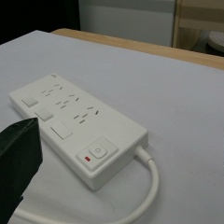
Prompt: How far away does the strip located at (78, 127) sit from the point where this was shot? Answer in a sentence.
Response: The z-distance from the camera to the strip located at (78, 127) is 24.1 centimetres.

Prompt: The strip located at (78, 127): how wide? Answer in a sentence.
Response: The true width of the strip located at (78, 127) is 8.7 centimetres.

